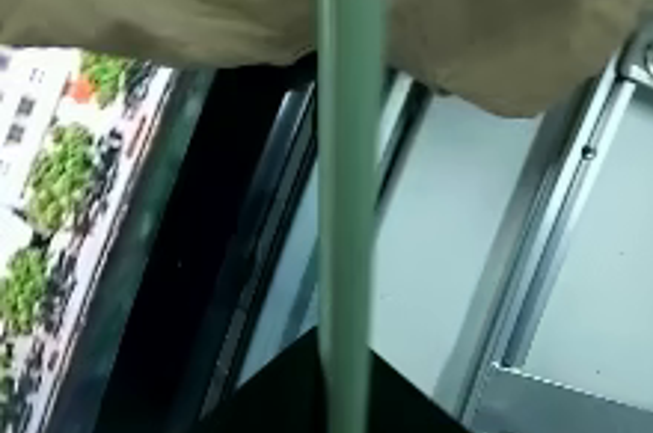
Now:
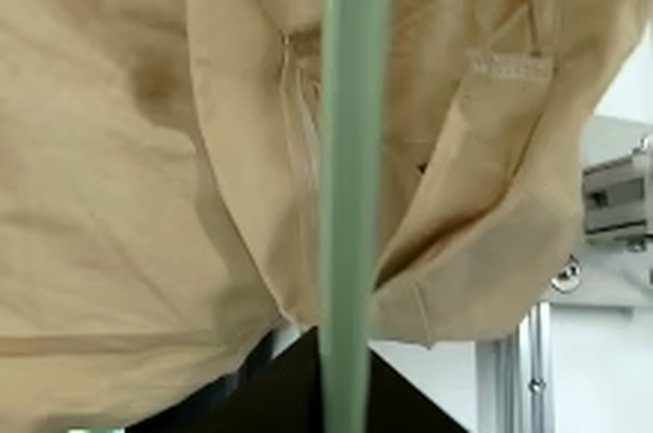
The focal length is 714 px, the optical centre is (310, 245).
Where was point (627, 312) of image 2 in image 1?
out of view
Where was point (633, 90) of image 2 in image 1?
out of view
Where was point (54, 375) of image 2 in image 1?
[162, 8]
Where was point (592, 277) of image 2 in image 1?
out of view
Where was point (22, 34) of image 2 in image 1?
out of view
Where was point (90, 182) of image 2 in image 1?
out of view
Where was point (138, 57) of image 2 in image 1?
out of view
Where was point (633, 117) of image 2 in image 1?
out of view
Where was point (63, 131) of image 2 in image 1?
out of view
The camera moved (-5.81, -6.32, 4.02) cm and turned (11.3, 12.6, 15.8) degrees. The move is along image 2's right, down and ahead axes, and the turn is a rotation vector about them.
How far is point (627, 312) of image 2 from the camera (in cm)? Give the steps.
Same point in image 1: out of view, so can't triangulate
Estimated depth: about 37.7 cm
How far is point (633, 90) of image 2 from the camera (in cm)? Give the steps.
Same point in image 1: out of view, so can't triangulate
Estimated depth: about 39.7 cm
